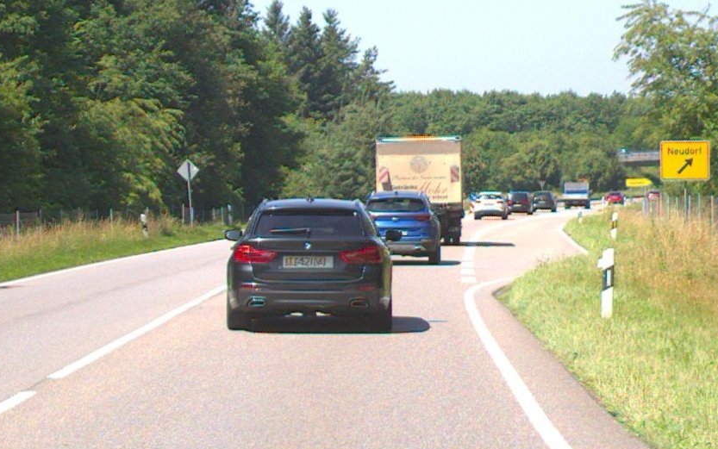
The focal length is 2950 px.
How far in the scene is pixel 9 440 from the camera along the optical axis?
18.1 m

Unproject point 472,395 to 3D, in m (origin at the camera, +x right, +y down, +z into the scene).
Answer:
(0.87, 1.30, 22.49)

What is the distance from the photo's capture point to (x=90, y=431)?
19.0 metres

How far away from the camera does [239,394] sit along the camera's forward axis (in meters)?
22.7

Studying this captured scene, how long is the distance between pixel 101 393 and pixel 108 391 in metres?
0.10

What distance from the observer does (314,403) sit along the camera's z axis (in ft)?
70.4

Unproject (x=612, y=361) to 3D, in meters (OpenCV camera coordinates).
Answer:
(2.19, 1.18, 25.58)

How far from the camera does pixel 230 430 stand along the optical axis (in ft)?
63.1

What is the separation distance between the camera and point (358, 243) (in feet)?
104

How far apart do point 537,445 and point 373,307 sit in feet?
44.9

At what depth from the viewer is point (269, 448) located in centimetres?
1780

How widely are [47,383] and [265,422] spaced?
171 inches

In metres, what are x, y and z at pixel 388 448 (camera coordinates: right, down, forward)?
(0.18, 1.35, 17.92)

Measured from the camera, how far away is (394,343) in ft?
97.9

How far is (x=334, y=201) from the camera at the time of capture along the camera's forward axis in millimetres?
32354

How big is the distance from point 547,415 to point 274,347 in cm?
917
